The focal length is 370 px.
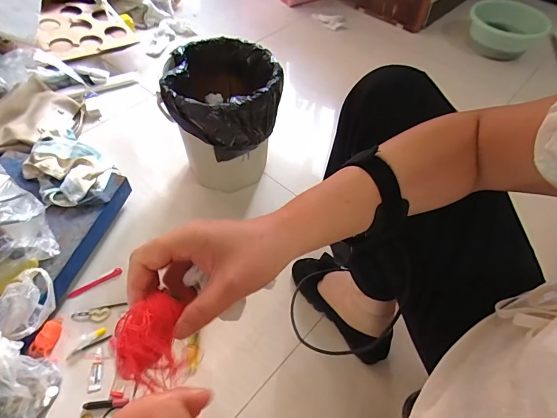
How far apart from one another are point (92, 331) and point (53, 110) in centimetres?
63.4

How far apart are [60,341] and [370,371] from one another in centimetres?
55.5

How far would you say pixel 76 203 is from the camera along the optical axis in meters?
0.75

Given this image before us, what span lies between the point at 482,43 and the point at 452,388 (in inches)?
46.99

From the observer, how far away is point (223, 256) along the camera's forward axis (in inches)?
10.43

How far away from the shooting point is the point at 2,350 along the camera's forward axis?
56.3 centimetres

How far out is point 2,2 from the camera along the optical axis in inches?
32.03

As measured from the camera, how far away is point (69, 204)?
0.76 metres

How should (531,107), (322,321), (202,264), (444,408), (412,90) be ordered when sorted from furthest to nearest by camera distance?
1. (322,321)
2. (412,90)
3. (444,408)
4. (531,107)
5. (202,264)

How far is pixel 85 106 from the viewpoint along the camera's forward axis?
3.429 feet

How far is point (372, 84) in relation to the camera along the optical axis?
0.45 meters

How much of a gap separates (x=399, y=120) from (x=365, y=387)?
0.45 m

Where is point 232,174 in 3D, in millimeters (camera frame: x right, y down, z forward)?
(-112, -85, 899)

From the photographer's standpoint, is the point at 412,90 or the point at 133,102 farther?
the point at 133,102

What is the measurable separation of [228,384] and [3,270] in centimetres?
42.7

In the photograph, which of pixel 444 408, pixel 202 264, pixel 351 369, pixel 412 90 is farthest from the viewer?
pixel 351 369

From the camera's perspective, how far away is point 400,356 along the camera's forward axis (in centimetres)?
64.4

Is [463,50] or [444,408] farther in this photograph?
[463,50]

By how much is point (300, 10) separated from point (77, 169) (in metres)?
1.03

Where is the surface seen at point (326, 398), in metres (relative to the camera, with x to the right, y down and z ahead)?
(0.082, 0.327, 0.637)

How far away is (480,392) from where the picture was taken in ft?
1.06

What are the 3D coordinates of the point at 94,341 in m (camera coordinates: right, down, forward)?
(-0.333, 0.240, 0.668)

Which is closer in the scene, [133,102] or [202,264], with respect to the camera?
[202,264]
